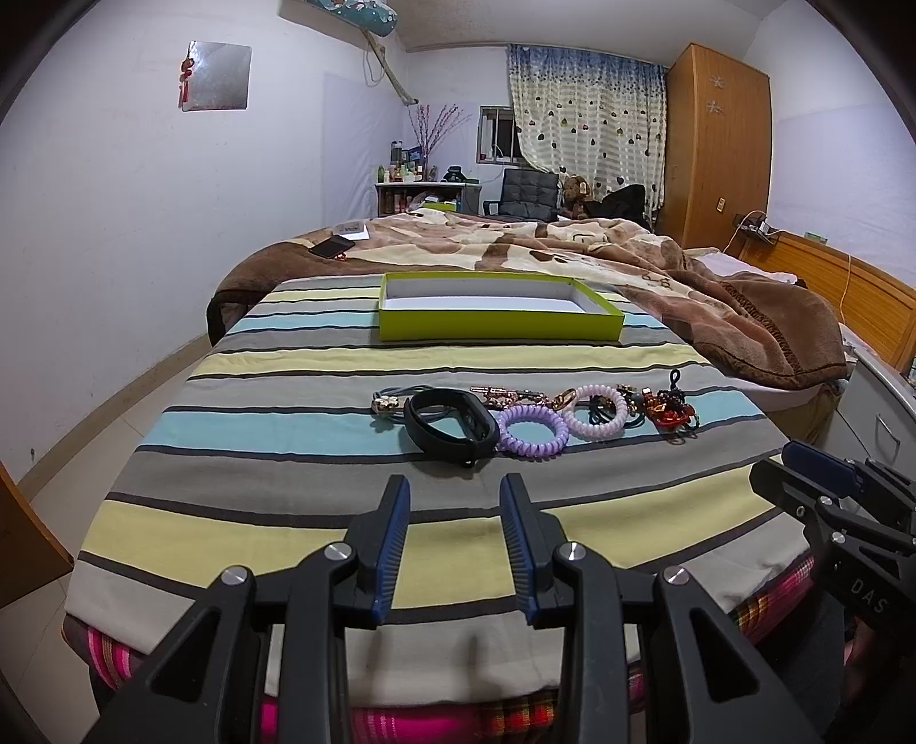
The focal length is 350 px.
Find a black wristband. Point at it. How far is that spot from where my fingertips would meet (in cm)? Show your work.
Where the fingertips would meet: pixel (452, 485), depth ≈ 13.1 cm
Black wristband: pixel (478, 422), depth ≈ 22.8 cm
Ahead = object depth - fingertip depth = 22.8 - 13.1 = 9.7 cm
Right of the fingertips ≈ 1.7 cm
Down from the fingertips ≈ -1.6 cm
Total distance = √(ahead² + right² + down²) = √(9.7² + 1.7² + (-1.6)²) = 10.0 cm
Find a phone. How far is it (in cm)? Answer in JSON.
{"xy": [335, 246], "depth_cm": 94.8}
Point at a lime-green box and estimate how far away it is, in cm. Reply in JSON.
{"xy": [561, 313], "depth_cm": 35.8}
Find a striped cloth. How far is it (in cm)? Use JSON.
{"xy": [265, 455], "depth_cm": 20.4}
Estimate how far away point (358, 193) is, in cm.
222.6
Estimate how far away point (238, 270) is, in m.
0.791
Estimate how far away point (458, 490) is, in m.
0.192
